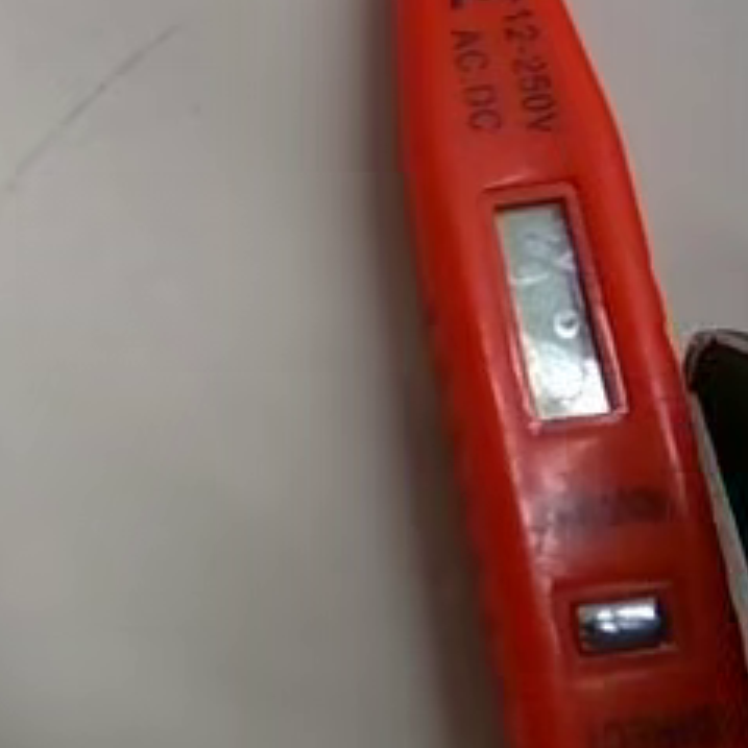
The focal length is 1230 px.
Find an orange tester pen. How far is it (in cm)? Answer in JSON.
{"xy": [546, 292], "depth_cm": 9.5}
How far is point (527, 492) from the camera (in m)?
0.092
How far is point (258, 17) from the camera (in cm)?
11.1
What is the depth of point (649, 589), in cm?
9.0
